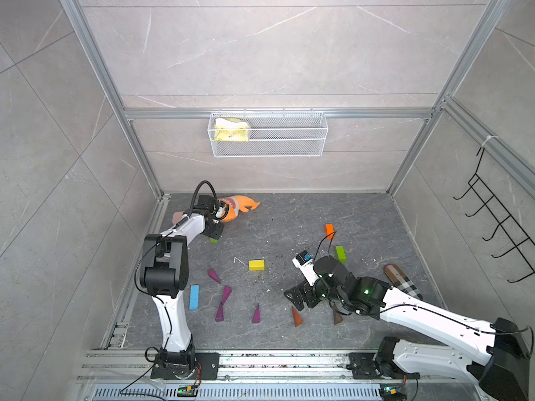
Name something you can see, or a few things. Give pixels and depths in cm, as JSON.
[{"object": "yellow rectangular block", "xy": [259, 265], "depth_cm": 95.1}, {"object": "purple wedge block", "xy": [256, 316], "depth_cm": 83.2}, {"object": "purple wedge block", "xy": [219, 317], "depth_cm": 82.7}, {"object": "yellow white cloth", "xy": [226, 129], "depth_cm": 88.4}, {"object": "aluminium base rail", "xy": [111, 373], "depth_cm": 73.7}, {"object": "reddish brown wedge block", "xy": [298, 319], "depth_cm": 82.4}]
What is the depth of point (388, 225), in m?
1.106
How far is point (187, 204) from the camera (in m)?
1.194
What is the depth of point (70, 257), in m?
0.713
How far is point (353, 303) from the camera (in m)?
0.551
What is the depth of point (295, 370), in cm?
74.8
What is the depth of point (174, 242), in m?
0.553
